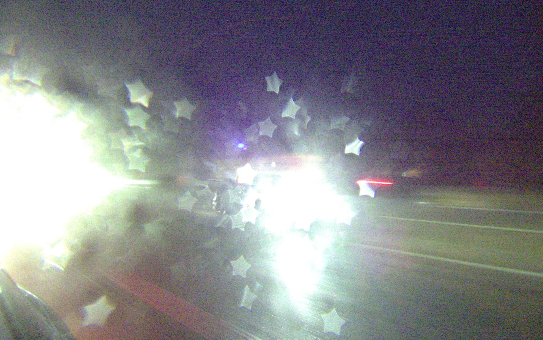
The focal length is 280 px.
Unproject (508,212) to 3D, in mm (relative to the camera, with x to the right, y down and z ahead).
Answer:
(8178, 1449, 9586)

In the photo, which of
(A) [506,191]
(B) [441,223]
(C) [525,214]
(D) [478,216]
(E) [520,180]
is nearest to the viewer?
(B) [441,223]

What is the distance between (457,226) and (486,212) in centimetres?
350

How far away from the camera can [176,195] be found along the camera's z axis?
62.6 feet

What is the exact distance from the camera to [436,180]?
40.3 feet

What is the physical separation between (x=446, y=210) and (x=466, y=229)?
11.1 ft

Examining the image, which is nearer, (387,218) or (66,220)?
(387,218)

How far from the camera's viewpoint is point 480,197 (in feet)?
36.7

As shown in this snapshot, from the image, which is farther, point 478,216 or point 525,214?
point 525,214

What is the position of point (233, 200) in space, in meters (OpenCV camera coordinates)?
(-1.06, 0.95, 8.93)

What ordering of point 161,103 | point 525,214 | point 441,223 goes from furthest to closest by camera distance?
point 525,214, point 441,223, point 161,103

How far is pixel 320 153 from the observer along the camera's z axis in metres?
30.2

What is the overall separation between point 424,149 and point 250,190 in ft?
211

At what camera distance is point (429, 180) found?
1255 centimetres

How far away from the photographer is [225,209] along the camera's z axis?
924 cm

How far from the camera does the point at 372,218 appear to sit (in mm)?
8814

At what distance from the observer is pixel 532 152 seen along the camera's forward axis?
44000 mm

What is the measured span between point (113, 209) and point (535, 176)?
5764 cm

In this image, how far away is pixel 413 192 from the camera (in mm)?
12835

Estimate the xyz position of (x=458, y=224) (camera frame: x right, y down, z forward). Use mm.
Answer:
(5106, 1426, 7532)

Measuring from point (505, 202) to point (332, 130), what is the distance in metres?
61.9

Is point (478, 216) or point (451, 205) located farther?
point (451, 205)

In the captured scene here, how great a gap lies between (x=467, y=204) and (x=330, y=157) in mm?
19690
